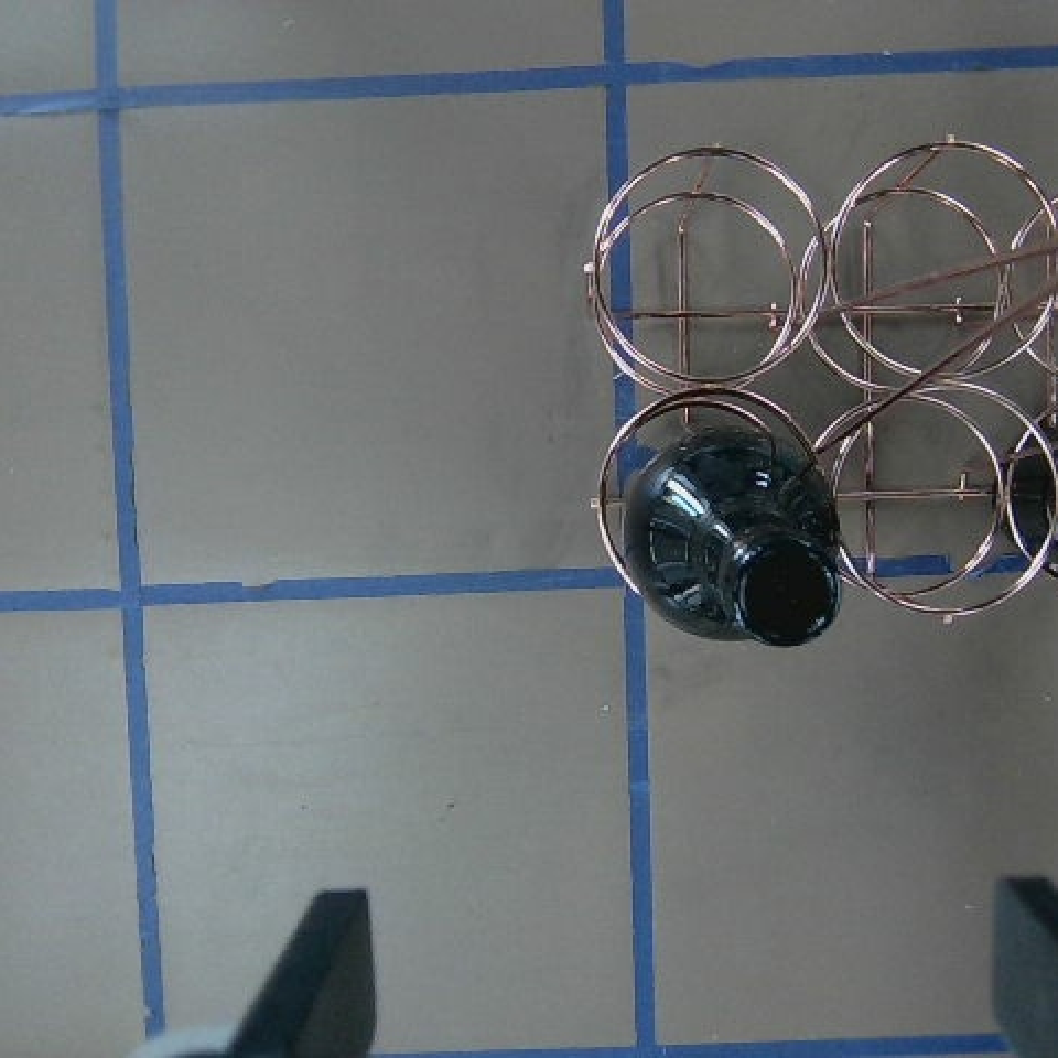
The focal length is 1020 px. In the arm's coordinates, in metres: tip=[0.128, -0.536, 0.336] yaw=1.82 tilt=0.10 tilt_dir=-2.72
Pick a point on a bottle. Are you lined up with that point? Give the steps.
Bottle: at (730, 512)
Spot straight below the gripper: (640, 654)
Gap right in the picture ≈ 0.025 m
Gap up in the picture ≈ 0.065 m
Picture right, in the arm's axes = (cos(yaw), sin(yaw)) = (cos(1.82), sin(1.82)) = (-0.247, 0.969)
Picture up, in the arm's axes = (-sin(yaw), cos(yaw)) = (-0.969, -0.247)
Move = gap right · picture right + gap up · picture up = 0.025 · (-0.247, 0.969) + 0.065 · (-0.969, -0.247) = (-0.069, 0.008) m
Target = tip + move = (0.128, -0.536) + (-0.069, 0.008) = (0.059, -0.528) m
Distance to move = √((-0.069)² + 0.008²) = 0.069 m
Lined up (within 0.02 m)? 0.069 ≥ 0.02, so no
